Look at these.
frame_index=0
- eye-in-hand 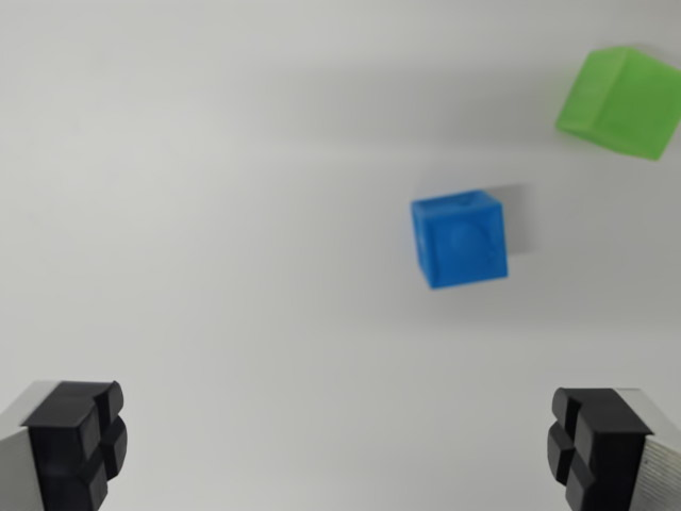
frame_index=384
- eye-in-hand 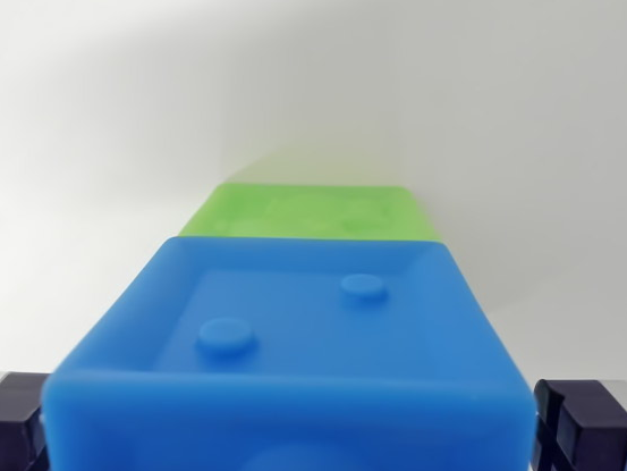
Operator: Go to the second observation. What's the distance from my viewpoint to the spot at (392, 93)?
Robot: around 155 mm
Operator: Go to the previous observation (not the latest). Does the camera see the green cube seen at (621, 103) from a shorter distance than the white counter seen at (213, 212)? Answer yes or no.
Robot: yes
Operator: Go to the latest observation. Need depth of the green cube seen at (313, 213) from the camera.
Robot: around 135 mm
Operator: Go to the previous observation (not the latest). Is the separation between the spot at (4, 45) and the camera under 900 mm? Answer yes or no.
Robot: yes
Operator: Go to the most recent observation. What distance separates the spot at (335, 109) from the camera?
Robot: around 156 mm
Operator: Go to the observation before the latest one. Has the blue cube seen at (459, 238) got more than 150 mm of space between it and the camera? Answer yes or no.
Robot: yes
